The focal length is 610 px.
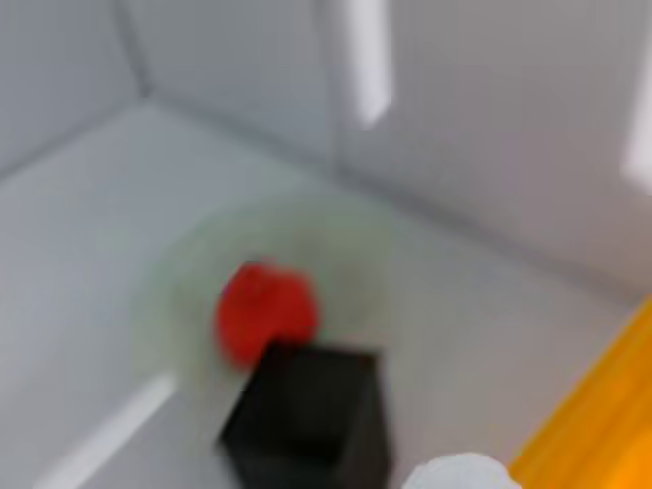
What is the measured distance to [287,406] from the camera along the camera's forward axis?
0.351 m

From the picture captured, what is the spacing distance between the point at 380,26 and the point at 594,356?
0.319 meters

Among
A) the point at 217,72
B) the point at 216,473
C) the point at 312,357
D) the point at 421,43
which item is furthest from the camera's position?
the point at 217,72

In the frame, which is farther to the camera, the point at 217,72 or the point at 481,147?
the point at 217,72

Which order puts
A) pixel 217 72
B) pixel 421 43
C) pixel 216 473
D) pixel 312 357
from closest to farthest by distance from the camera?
pixel 312 357 → pixel 216 473 → pixel 421 43 → pixel 217 72

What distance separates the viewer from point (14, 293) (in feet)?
2.079

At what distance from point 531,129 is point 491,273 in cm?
12.5

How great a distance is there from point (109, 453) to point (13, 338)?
18.6cm

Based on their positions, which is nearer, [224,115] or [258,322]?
[258,322]

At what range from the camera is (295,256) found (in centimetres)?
57.5

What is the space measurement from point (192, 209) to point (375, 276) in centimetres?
24.5

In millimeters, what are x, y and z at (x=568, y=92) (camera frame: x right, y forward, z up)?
(167, 440, 109)

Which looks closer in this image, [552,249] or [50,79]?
[552,249]

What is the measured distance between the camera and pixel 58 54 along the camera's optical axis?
0.817 meters

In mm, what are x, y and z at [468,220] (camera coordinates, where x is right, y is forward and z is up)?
(128, 583, 24)

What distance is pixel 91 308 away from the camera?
0.596 meters

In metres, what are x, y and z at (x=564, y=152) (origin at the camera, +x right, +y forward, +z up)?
(0.176, 0.471, 0.071)

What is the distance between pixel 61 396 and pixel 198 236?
17.5 cm

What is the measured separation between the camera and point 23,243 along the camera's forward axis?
693 millimetres

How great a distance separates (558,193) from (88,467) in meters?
0.421

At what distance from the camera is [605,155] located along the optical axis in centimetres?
44.8

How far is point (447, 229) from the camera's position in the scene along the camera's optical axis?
57.9cm

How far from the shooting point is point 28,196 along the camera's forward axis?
2.509 ft
